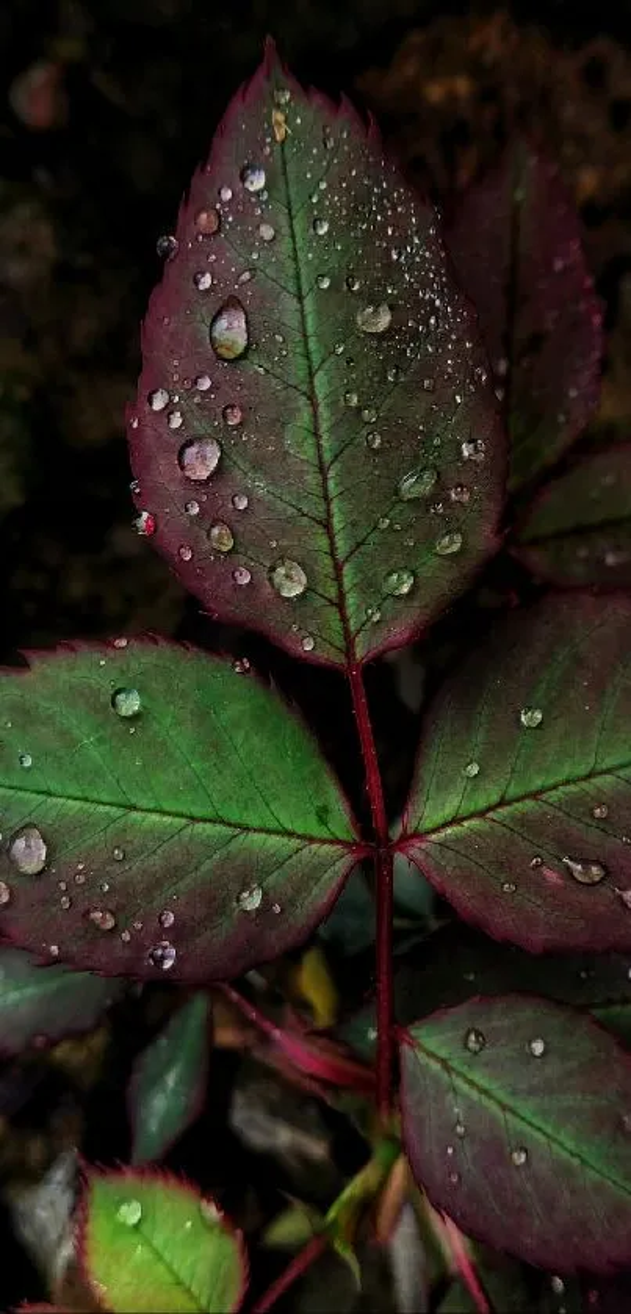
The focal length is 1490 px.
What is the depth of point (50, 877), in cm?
10.7
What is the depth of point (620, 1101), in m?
0.111
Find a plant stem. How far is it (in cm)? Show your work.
Position in the image: (382, 890)
Edges: (360, 667), (385, 1125)
Apparent span = sqrt((385 - 360)**2 + (1125 - 667)**2) = 459 px
Actual span ~ 3.5 cm
Distance = focal length * actual span / apparent span = 1490 * 3.5 / 459 = 11.4 cm
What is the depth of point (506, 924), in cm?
11.0
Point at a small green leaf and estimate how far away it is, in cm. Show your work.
Position in the image: (169, 1081)
Edges: (143, 1162), (201, 992)
Apparent span = sqrt((201 - 143)**2 + (1162 - 992)**2) = 180 px
Actual span ~ 1.7 cm
Distance = focal length * actual span / apparent span = 1490 * 1.7 / 180 = 14.1 cm
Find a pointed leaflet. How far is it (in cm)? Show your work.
Position in the image: (312, 387)
Edges: (270, 54), (340, 664)
Apparent span = sqrt((340 - 270)**2 + (664 - 54)**2) = 614 px
Actual span ~ 4.3 cm
Distance = focal length * actual span / apparent span = 1490 * 4.3 / 614 = 10.4 cm
